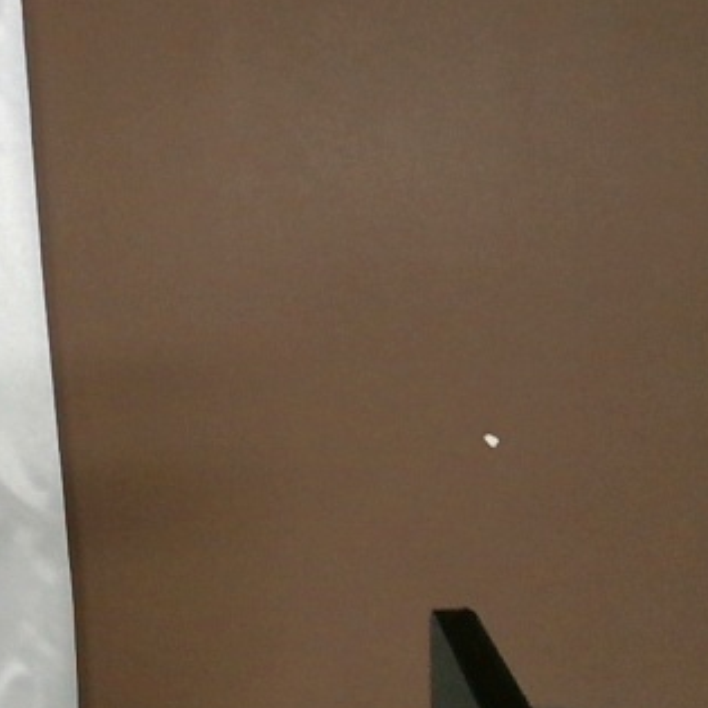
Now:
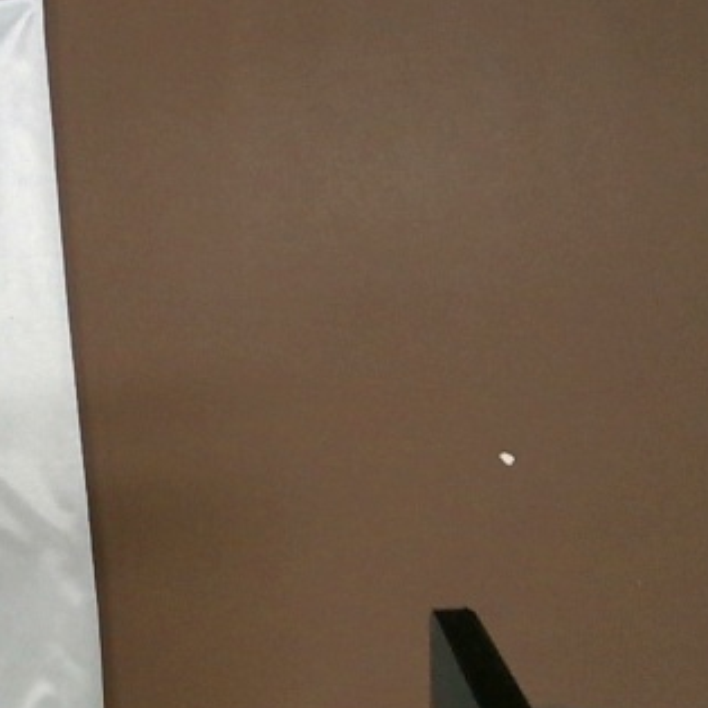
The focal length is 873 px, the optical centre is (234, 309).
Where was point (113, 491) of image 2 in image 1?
[89, 468]
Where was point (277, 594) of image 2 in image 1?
[255, 575]
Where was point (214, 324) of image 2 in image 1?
[194, 299]
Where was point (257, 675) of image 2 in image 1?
[234, 657]
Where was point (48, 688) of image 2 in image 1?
[21, 668]
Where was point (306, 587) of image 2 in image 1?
[285, 569]
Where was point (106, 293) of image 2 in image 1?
[83, 266]
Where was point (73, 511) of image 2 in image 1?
[46, 489]
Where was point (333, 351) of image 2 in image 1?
[316, 329]
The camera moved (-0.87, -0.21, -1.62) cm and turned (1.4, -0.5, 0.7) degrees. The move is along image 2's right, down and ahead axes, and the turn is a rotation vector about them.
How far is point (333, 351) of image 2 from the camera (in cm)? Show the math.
Same point in image 1: (316, 329)
Lens distortion: small
Corrected for the turn = (316, 329) rotated by (-1.4, 0.5, -0.7) degrees = (324, 349)
Parallax in x = 324 - 333 = -9 px, too small to triangulate
Estimated depth ≈ 61.7 cm
